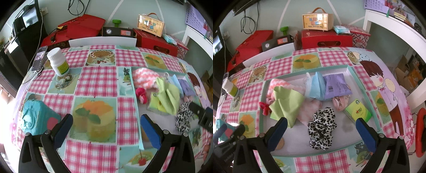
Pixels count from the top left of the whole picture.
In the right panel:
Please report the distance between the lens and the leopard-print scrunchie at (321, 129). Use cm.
About 14.9 cm
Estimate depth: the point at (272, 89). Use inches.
About 7.8 in
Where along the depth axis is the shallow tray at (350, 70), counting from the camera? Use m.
About 0.248 m
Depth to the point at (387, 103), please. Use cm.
About 19.6 cm
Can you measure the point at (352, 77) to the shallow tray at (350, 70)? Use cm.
About 2.4 cm
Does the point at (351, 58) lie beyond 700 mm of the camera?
No
